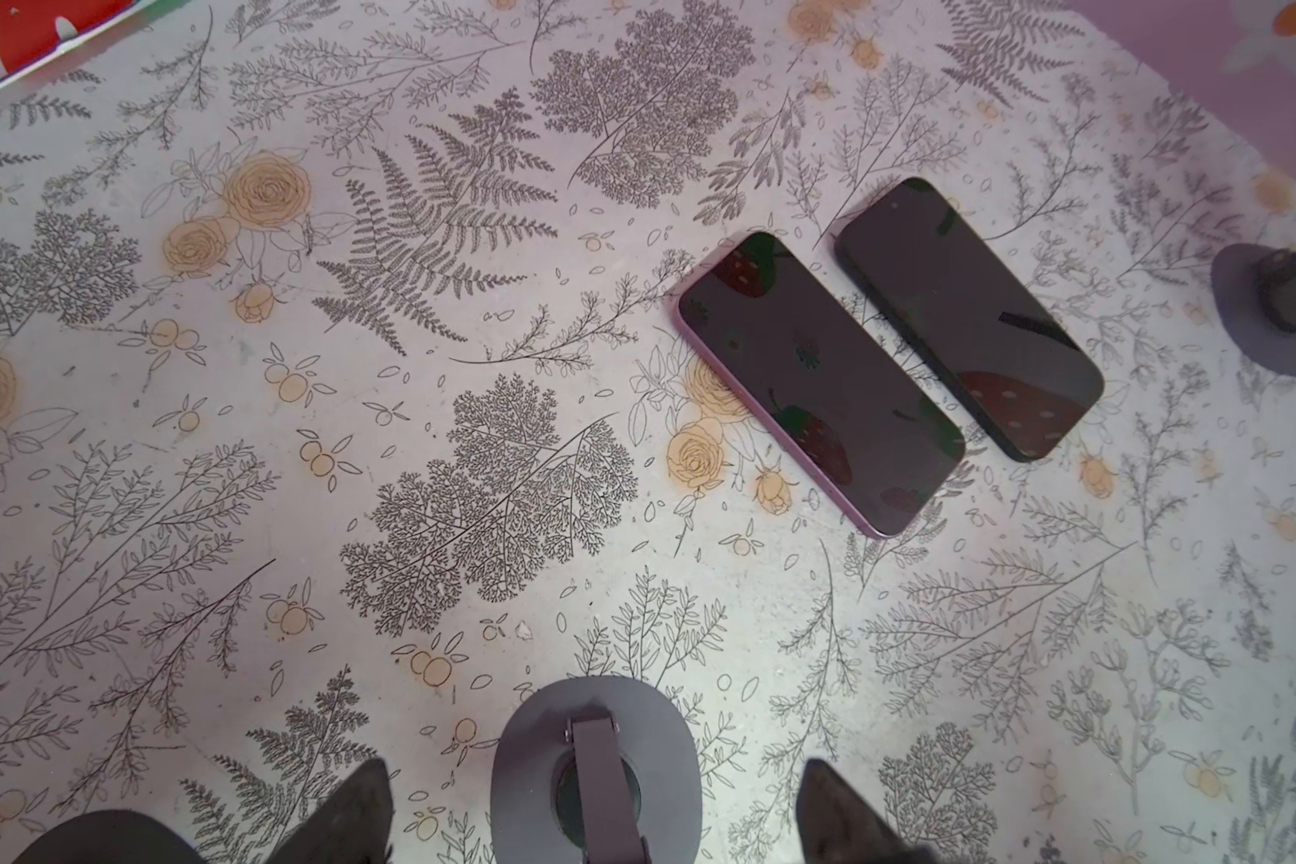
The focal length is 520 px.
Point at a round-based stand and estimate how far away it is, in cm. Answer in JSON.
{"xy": [538, 861], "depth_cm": 19.1}
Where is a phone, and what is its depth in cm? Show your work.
Location: (999, 350)
Edges: (868, 208), (1070, 430)
Apparent size = sqrt((1070 - 868)**2 + (430 - 208)**2) = 300 px
Real size ~ 14.1 cm
Depth = focal length * real size / apparent size = 520 * 14.1 / 300 = 24.4 cm
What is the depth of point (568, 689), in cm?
20.5
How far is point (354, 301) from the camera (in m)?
0.23
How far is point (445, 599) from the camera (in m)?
0.21
